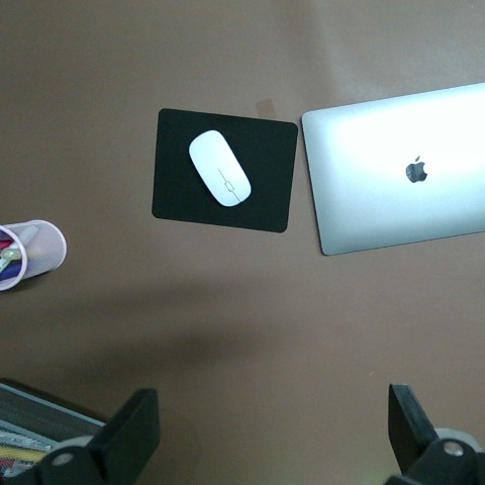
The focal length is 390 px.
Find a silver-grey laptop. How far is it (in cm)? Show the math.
Position in the image: (416, 167)
Edge pixels: (405, 96), (428, 238)
Apparent span = √((428 − 405)² + (238 − 96)²) = 144 px
True span ≈ 20.9 cm
Distance = focal length × true span ÷ apparent span = 390 × 20.9 ÷ 144 = 56.6 cm
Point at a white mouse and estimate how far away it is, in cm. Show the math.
Position in the image: (212, 157)
Edge pixels: (200, 135), (238, 203)
Apparent span = √((238 − 200)² + (203 − 135)²) = 78 px
True span ≈ 11.2 cm
Distance = focal length × true span ÷ apparent span = 390 × 11.2 ÷ 78 = 56.0 cm
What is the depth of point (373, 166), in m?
0.571
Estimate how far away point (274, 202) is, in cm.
58.7
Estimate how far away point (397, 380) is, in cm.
62.2
